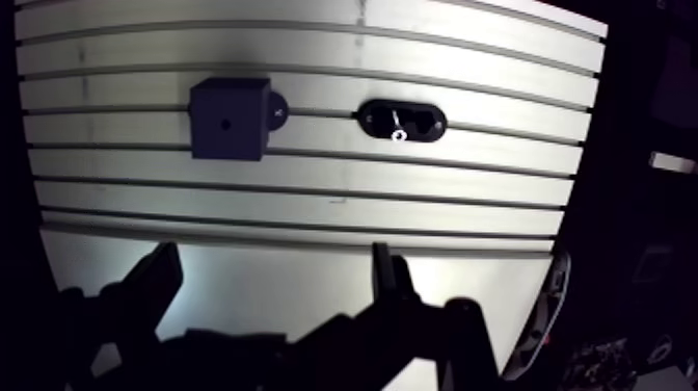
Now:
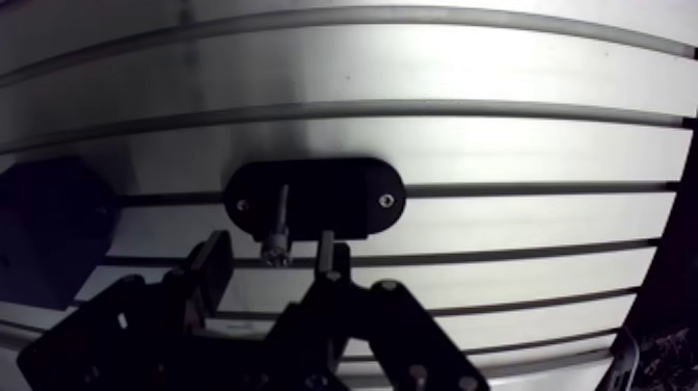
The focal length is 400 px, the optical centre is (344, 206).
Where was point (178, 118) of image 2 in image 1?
[340, 70]
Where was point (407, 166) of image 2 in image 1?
[449, 112]
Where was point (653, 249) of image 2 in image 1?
[572, 181]
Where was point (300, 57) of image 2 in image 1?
[410, 53]
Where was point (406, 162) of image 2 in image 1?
[448, 110]
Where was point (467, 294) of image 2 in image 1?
[469, 190]
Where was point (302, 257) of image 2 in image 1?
[390, 154]
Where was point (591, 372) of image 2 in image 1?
[539, 264]
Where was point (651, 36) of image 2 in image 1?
[569, 64]
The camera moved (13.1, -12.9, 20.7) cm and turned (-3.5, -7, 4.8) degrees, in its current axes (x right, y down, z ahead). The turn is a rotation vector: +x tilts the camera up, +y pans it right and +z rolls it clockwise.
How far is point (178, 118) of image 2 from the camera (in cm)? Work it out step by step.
In image 1: (340, 70)
Lens distortion: too large to triangulate
Depth ≈ 21.6 cm
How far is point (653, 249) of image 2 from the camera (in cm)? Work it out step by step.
In image 1: (572, 181)
Lens distortion: too large to triangulate
Depth ≈ 24.9 cm
